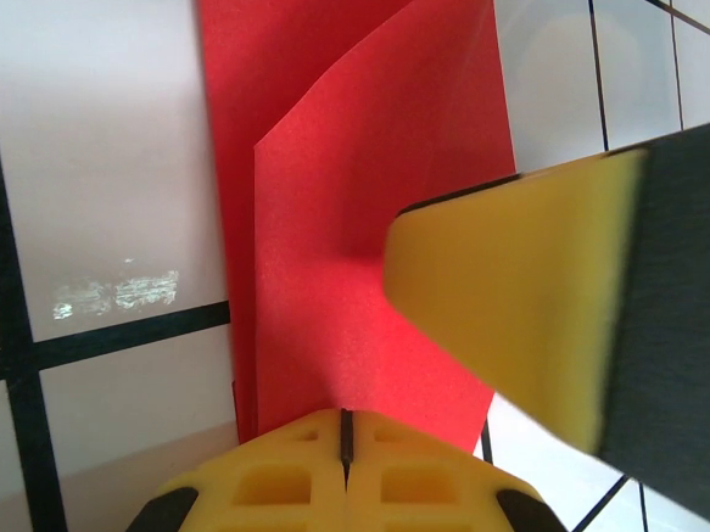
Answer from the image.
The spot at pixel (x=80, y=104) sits 7.0 cm from the camera.
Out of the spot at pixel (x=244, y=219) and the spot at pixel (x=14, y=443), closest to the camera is the spot at pixel (x=14, y=443).
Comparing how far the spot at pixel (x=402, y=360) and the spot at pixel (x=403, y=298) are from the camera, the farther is the spot at pixel (x=402, y=360).
